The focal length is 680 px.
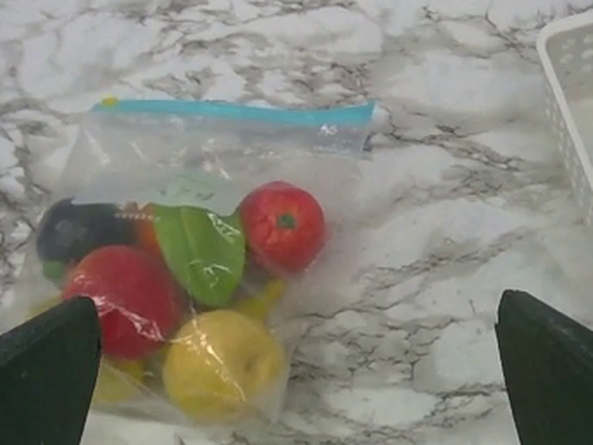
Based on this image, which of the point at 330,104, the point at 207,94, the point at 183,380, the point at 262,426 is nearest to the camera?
the point at 183,380

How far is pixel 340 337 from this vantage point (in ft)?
1.55

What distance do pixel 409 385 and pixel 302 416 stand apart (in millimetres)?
75

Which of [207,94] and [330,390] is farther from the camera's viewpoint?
[207,94]

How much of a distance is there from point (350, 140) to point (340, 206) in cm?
5.8

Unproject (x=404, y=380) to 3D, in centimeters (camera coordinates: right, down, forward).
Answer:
(7.2, 10.5, 45.0)

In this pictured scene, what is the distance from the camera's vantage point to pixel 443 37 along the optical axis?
55.6 cm

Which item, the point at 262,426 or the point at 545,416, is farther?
the point at 262,426

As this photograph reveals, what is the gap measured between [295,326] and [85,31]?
14.89 inches

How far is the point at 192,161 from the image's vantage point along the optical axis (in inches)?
22.37

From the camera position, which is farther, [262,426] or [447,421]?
[262,426]

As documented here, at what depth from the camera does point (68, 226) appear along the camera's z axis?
0.47 meters

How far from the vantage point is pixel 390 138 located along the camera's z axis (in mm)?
529

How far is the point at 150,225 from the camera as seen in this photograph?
446 millimetres

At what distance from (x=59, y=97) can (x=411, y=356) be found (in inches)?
15.98

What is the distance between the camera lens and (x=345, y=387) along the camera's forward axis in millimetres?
459

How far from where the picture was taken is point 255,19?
2.024 ft

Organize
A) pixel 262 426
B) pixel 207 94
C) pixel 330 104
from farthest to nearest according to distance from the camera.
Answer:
pixel 207 94
pixel 330 104
pixel 262 426

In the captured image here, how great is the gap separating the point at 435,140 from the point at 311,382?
20.5 cm

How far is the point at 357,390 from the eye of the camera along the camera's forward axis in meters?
0.46

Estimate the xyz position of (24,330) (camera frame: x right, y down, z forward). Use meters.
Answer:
(-0.048, 0.019, 0.122)

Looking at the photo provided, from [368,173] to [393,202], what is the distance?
3.3 cm

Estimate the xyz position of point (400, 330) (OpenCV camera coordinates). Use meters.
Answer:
(0.072, 0.074, 0.465)
